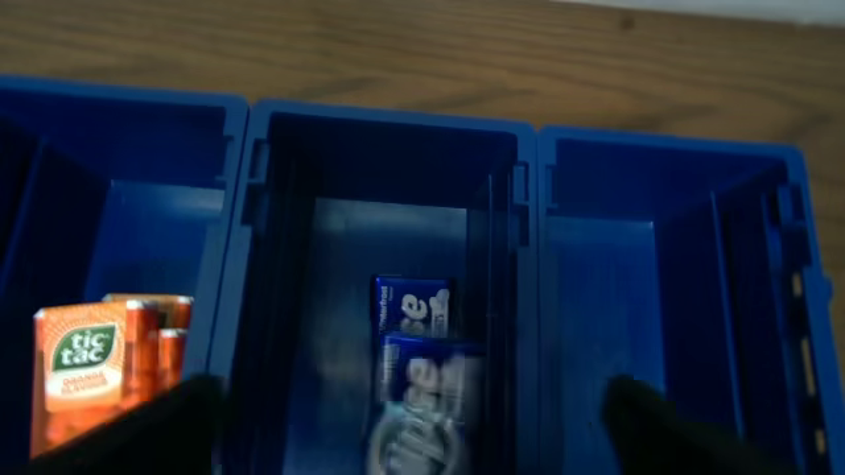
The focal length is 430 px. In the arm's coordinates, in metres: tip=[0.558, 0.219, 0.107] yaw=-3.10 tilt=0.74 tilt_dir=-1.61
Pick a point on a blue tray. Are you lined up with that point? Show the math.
Blue tray: at (251, 199)
Where the gripper would land if it went straight down: (408, 363)
Offset right in the image ~ -0.055 m
Offset up in the image ~ 0.052 m
Image right, in the arm's axes = (cos(yaw), sin(yaw)) = (cos(-3.10), sin(-3.10)) = (-0.999, -0.042)
Image up, in the arm's axes = (-sin(yaw), cos(yaw)) = (0.042, -0.999)
Move = offset right * image right + offset up * image up = -0.055 * (-0.999, -0.042) + 0.052 * (0.042, -0.999) = (0.057, -0.050) m
Goal = tip + move = (0.558, 0.219) + (0.057, -0.050) = (0.615, 0.169) m
Length of the move = sqrt(0.057**2 + (-0.050)**2) = 0.076 m
Lined up (within 0.02 m)? 0.076 >= 0.02, so no
